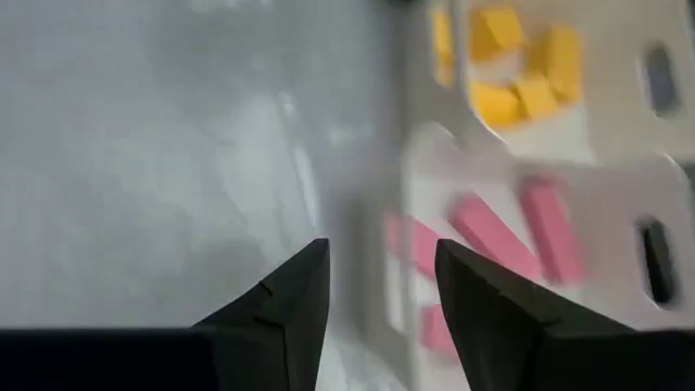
how far away is the pink bar at pixel <438, 341> from the camera in this shot
In centimetres, please. ~24.0 cm
how far do the fingers have to go forward to get to the pink block at pixel <541, 202>
In centimetres, please. ~15.6 cm
Q: lateral offset of the pink bar at pixel <438, 341> from the end effector's fingertips. In centimetres, please. 5.1 cm to the right
How far do I shift left or right to line up with the pink block at pixel <541, 202>, in centimetres? 13.8 cm to the right
